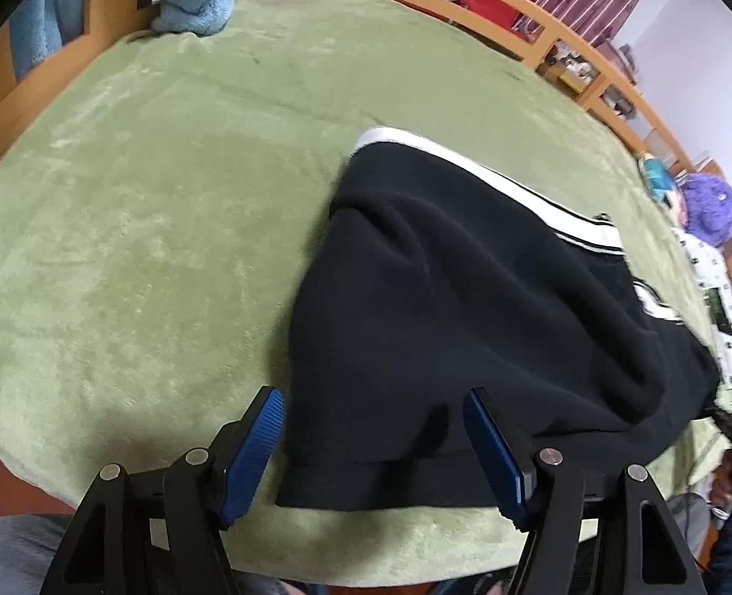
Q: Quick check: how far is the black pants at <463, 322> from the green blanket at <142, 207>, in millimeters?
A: About 221 millimeters
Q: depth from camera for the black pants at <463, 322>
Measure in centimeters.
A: About 17.0 centimeters
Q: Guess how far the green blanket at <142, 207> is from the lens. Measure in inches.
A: About 7.1 inches
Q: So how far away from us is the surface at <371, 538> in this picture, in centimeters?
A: About 13.9 centimeters
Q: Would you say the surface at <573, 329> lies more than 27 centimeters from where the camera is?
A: No
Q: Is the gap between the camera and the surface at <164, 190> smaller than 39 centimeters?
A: Yes
